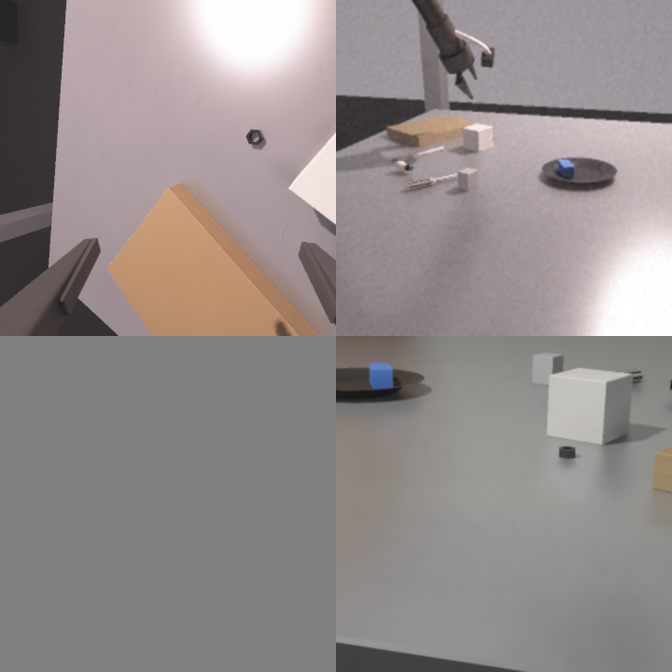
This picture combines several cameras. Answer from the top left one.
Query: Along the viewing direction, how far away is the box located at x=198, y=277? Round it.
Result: Looks like 22 cm.
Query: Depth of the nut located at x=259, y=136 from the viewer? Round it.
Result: Roughly 19 cm from the viewpoint.
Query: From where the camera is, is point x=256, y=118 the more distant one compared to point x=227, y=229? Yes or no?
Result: No.
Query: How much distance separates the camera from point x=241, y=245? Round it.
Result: Estimated at 22 cm.
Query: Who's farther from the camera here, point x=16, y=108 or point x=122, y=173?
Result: My answer is point x=16, y=108.
